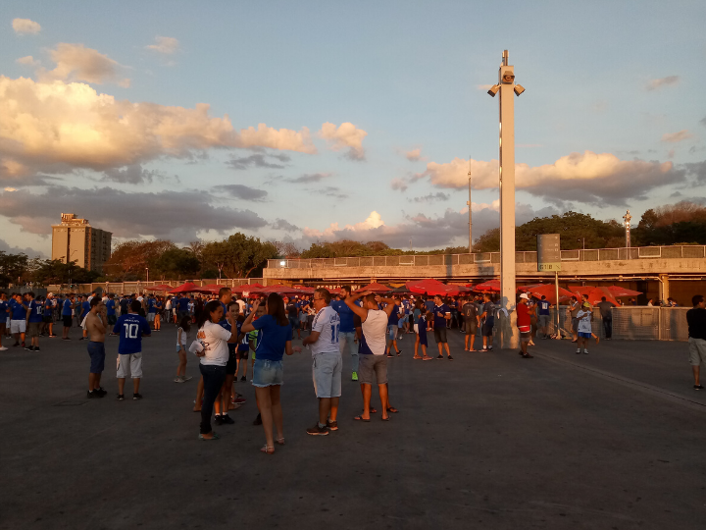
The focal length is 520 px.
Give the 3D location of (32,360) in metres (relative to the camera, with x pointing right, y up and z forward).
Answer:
(-9.12, -2.72, 14.88)

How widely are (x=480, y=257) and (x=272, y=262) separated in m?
22.2

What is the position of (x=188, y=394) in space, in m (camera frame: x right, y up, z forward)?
(-3.13, -2.46, 9.96)

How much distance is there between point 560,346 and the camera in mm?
19078

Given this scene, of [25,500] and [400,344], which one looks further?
[400,344]

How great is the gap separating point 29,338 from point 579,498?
24938mm

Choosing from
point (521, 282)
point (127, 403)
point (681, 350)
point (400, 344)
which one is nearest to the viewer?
point (127, 403)

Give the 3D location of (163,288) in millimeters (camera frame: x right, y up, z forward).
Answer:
(-14038, -1705, 38625)

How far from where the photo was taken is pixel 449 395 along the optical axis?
31.9 ft

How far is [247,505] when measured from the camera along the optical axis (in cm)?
458

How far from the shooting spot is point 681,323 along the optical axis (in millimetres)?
21203

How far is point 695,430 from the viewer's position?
710 cm

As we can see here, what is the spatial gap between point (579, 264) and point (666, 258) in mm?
6239

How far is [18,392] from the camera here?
397 inches

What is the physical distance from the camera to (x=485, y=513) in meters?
4.41

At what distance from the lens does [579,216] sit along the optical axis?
237ft

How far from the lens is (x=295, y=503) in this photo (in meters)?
4.62

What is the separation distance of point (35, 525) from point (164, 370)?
930cm

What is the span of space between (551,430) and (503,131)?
16.3 metres

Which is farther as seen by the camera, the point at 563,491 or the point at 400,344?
the point at 400,344

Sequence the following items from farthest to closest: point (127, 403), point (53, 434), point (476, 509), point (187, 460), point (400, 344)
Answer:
point (400, 344), point (127, 403), point (53, 434), point (187, 460), point (476, 509)

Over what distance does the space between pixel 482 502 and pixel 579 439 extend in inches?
105

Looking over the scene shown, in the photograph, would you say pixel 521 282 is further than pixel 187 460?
Yes
